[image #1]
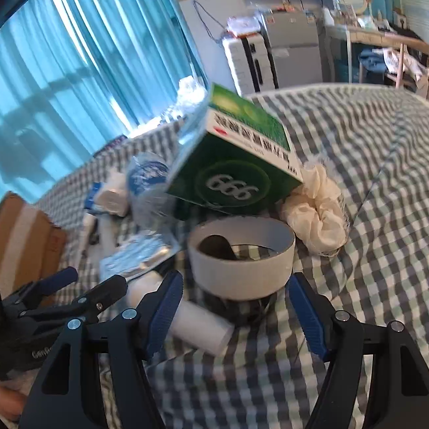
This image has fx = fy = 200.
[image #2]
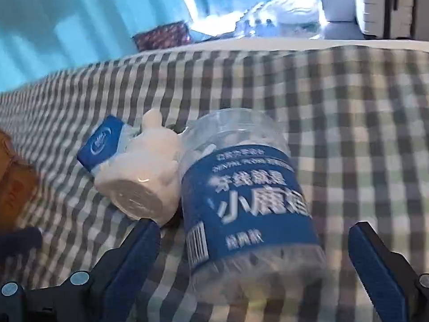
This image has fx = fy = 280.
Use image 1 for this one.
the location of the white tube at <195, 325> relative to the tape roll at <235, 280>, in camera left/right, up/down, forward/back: 3.1 centimeters left, 4.2 centimeters down and 1.5 centimeters forward
